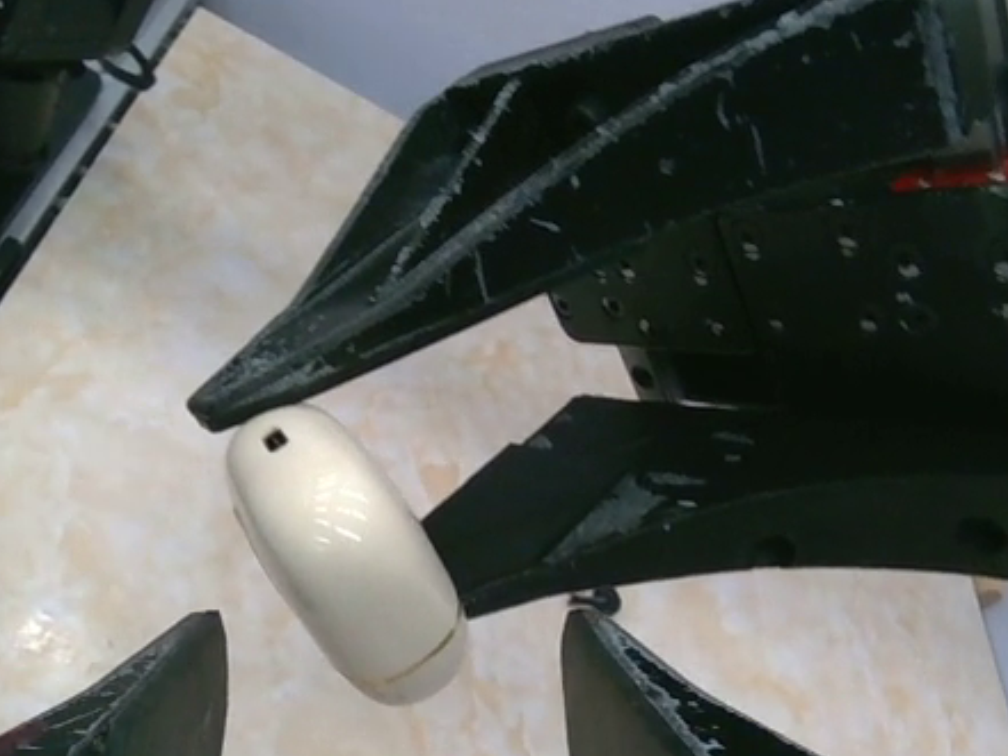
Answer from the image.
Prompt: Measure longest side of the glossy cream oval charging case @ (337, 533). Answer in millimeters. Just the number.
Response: 50

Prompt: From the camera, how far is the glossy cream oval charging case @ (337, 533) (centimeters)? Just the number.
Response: 13.5

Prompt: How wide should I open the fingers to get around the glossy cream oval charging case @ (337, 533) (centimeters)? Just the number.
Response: 2.2

